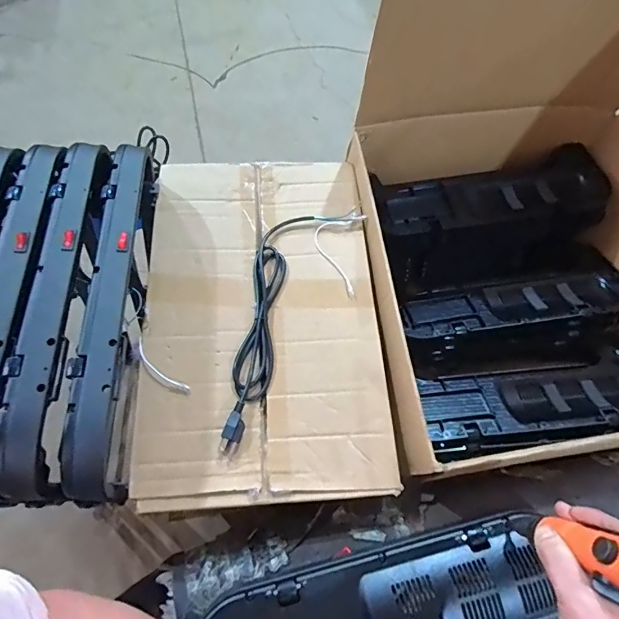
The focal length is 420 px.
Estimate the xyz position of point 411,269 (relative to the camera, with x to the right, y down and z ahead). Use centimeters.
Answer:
(20.3, -8.3, 85.9)

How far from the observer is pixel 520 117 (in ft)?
2.574

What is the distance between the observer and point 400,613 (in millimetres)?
499

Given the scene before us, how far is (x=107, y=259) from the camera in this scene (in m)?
0.492

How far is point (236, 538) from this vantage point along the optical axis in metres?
0.587

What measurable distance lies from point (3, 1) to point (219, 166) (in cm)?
226.2

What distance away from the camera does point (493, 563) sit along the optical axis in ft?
1.720

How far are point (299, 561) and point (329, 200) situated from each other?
1.738 ft

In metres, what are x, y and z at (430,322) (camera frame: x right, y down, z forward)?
(0.215, 0.021, 0.768)

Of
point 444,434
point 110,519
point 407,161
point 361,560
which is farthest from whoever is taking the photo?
point 110,519

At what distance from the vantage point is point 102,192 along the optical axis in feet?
1.715

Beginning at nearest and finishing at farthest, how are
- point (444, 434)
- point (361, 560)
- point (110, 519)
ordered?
point (361, 560) < point (444, 434) < point (110, 519)

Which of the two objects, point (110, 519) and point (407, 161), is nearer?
point (407, 161)

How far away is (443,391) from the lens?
0.751 meters

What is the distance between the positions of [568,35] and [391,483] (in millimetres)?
712

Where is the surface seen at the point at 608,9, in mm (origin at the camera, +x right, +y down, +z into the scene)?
(440, -446, 616)

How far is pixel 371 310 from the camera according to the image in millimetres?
635

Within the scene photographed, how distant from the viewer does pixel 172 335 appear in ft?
1.982

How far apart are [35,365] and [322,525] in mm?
410

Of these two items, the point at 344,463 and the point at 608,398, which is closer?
the point at 344,463

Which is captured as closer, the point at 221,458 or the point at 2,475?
the point at 2,475

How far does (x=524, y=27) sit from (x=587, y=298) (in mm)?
481

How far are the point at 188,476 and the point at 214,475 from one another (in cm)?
3.2
